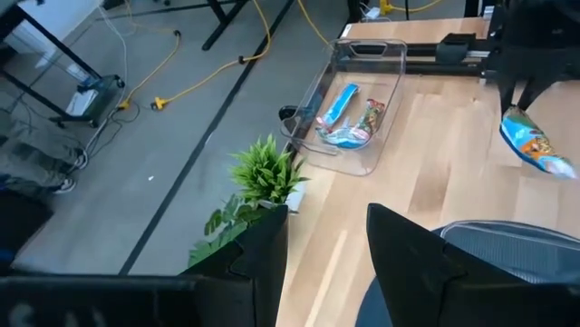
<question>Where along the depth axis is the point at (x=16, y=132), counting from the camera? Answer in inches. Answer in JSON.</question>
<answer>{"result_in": 79.7}</answer>
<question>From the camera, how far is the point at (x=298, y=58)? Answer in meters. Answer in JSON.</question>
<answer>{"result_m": 2.229}</answer>
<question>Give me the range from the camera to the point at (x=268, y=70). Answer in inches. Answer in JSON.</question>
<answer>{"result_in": 89.8}</answer>
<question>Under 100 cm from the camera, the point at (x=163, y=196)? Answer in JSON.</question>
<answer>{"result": false}</answer>
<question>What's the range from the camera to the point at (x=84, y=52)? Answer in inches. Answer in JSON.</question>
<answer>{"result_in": 150.4}</answer>
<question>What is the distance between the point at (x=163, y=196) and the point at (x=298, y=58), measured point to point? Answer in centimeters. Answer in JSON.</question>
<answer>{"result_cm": 139.0}</answer>
